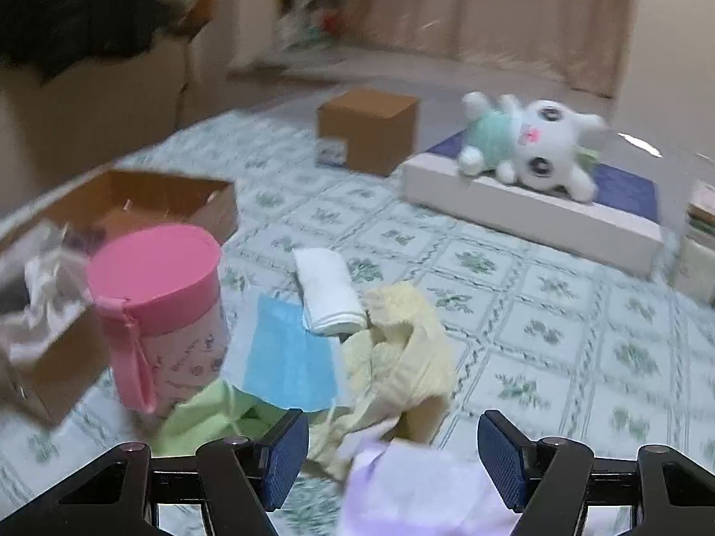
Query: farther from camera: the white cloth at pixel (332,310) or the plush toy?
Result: The plush toy.
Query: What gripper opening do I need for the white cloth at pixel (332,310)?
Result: Roughly 5 cm.
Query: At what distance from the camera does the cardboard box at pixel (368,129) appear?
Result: Roughly 68 cm.
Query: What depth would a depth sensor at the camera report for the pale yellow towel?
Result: Roughly 27 cm.
